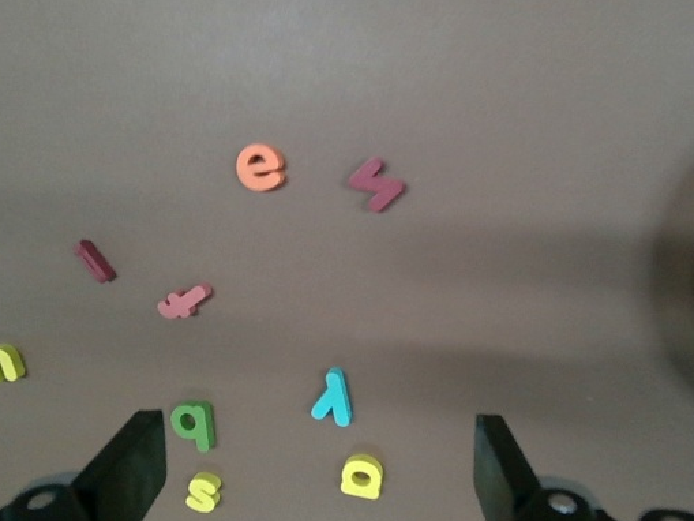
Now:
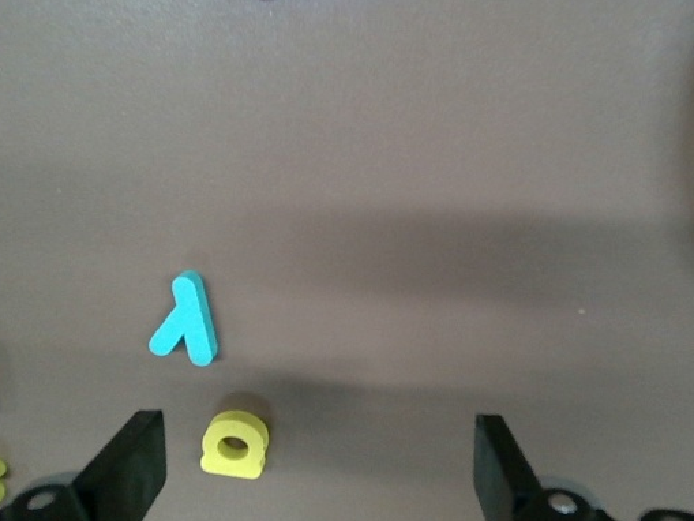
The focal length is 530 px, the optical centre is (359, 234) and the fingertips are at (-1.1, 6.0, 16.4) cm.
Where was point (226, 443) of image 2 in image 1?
[356, 475]
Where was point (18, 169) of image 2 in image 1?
[237, 308]
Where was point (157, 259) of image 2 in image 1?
[316, 360]
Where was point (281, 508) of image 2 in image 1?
[392, 519]
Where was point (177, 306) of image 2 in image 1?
[328, 389]
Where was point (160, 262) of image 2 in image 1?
[318, 363]
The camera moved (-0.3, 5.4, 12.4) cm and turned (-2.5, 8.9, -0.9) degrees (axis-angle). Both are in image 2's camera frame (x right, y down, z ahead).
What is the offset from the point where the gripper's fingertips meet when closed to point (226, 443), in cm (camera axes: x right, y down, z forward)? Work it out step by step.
In image 1: (356, 475)
Lens distortion: small
With the camera's turn undone = (356, 475) rotated by (2.5, -8.9, 0.9) degrees = (270, 450)
Shift in x = 270 - 226 = 44 px
Pixels from centre = 270 - 359 = -89 px
Depth = (focal length * move right - pixels from centre * move ahead) / shift = (530 * (-0.3) - (-89) * 12.4) / 44 = (-159 - (-1103.6)) / 44 = 944.6 / 44 = 21.5 cm
Right of the camera = (x - centre x) * depth / focal length = (226 - 359) * 21.5 / 530 = -5.4 cm
Down from the camera = (y - centre y) * depth / focal length = (443 - 234) * 21.5 / 530 = 8.5 cm
Offset = (right, down, depth) - fingertips = (-5.4, 8.5, 21.5) - (-1.1, 6.0, 16.4) = (-4.3, 2.5, 5.1) cm
Between the fingers? no
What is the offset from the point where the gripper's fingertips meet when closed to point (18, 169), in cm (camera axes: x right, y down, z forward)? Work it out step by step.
In image 1: (237, 308)
Lens distortion: small
With the camera's turn undone = (237, 308) rotated by (2.5, -8.9, 0.9) degrees = (146, 285)
Shift in x = 146 - 18 = 128 px
Pixels from centre = 146 - 359 = -213 px
Depth = (focal length * move right - pixels from centre * move ahead) / shift = (530 * (-0.3) - (-213) * 12.4) / 128 = (-159 - (-2641.2)) / 128 = 2482.2 / 128 = 19.4 cm
Right of the camera = (x - centre x) * depth / focal length = (18 - 359) * 19.4 / 530 = -12.5 cm
Down from the camera = (y - centre y) * depth / focal length = (169 - 234) * 19.4 / 530 = -2.4 cm
Offset = (right, down, depth) - fingertips = (-12.5, -2.4, 19.4) - (-1.1, 6.0, 16.4) = (-11.4, -8.4, 3.0) cm
Between the fingers? no
